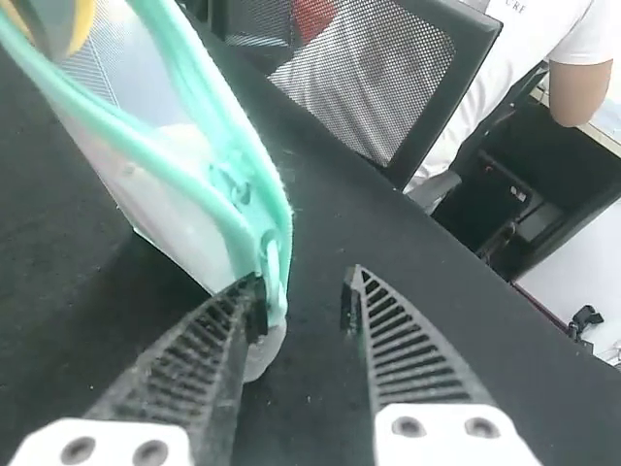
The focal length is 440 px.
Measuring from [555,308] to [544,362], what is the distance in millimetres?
1844

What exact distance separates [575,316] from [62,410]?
2111mm

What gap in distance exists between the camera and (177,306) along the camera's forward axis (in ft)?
0.91

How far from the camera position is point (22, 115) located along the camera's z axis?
1.123 feet

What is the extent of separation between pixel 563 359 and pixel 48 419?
39.3 centimetres

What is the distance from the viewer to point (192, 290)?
0.953 feet

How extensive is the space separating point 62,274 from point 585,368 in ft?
1.39

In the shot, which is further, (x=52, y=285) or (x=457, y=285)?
(x=457, y=285)

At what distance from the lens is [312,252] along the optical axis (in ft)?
1.19

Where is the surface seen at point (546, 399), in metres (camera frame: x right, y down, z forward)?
(0.190, 0.136, 0.347)

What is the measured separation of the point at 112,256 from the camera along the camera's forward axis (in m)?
0.28

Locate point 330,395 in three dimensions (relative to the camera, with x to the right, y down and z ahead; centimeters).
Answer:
(1.6, 10.6, 27.7)

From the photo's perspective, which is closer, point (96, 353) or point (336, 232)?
point (96, 353)

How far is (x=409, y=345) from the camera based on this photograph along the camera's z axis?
101mm

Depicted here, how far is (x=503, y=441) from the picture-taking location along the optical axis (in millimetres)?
74

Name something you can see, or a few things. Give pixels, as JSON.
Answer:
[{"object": "mesh chair", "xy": [389, 79]}]

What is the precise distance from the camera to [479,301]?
15.76 inches

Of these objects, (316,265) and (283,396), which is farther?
(316,265)
